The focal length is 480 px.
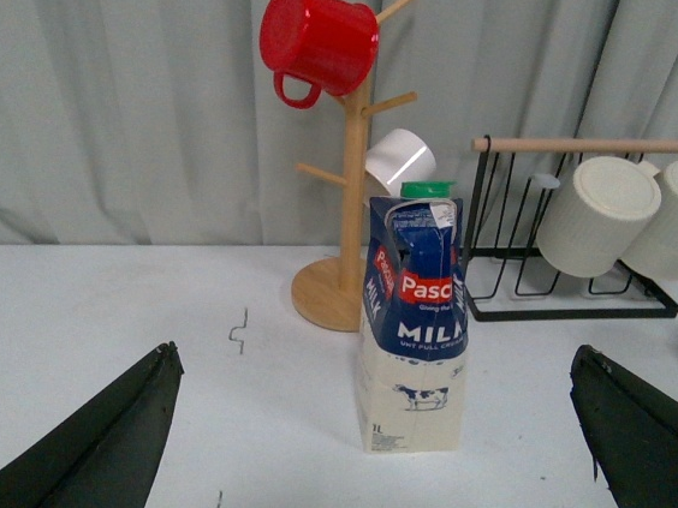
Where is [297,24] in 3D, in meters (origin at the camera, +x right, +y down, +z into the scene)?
(-0.029, -0.163, 0.335)

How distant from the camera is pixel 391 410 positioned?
33.4 cm

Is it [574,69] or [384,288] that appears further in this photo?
[574,69]

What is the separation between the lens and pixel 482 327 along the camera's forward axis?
506 mm

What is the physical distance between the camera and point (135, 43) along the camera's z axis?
0.446 meters

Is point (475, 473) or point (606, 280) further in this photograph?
point (606, 280)

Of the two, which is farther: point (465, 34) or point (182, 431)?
point (465, 34)

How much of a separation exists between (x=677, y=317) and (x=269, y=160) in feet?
1.563

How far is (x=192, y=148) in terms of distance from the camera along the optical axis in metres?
0.522

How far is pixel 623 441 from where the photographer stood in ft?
0.284

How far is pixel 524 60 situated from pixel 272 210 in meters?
0.322

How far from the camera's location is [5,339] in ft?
1.531

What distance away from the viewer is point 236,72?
48.1 centimetres

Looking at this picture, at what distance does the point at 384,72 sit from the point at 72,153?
0.348 metres

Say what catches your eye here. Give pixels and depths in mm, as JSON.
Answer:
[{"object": "milk", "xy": [412, 326], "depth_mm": 285}]

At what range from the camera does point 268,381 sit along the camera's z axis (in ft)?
1.412

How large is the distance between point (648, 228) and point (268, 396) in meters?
0.386

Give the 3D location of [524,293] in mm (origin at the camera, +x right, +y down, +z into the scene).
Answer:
(210, 45, 550)
